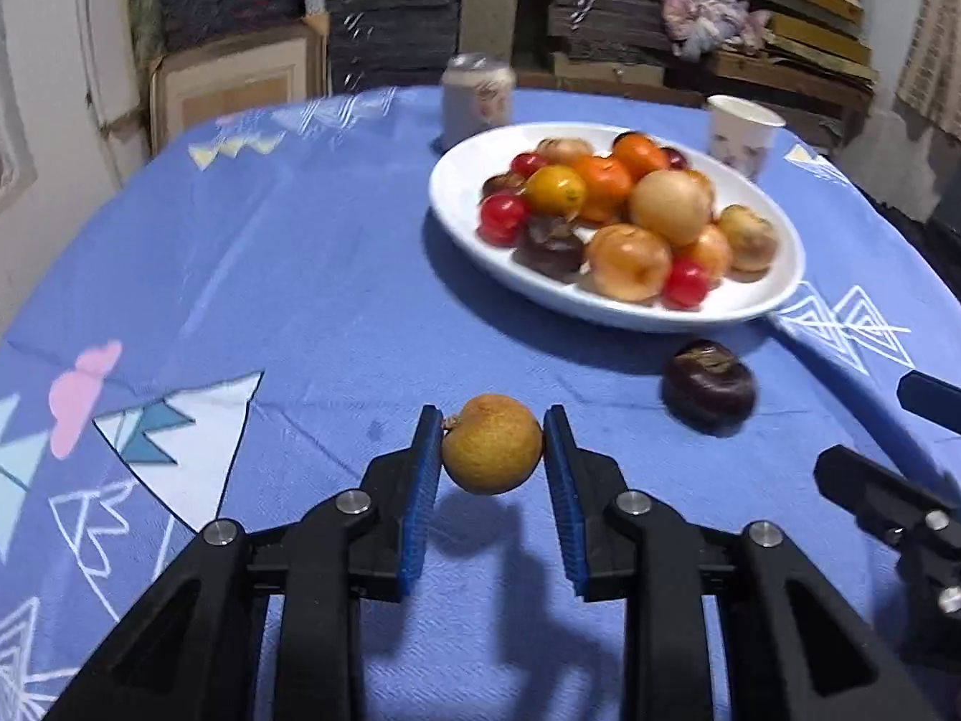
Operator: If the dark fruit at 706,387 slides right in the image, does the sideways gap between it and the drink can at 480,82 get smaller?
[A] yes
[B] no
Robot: B
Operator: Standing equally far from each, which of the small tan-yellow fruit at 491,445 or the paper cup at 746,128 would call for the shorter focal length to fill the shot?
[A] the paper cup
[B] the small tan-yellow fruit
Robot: A
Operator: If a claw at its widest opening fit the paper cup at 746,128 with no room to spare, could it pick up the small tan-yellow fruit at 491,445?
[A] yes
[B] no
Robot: A
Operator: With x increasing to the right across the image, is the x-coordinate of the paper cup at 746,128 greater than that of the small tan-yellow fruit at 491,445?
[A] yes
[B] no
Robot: A
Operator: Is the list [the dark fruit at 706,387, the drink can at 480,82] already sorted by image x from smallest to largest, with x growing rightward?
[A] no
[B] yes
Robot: A
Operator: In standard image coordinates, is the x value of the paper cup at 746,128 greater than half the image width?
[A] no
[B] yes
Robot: B
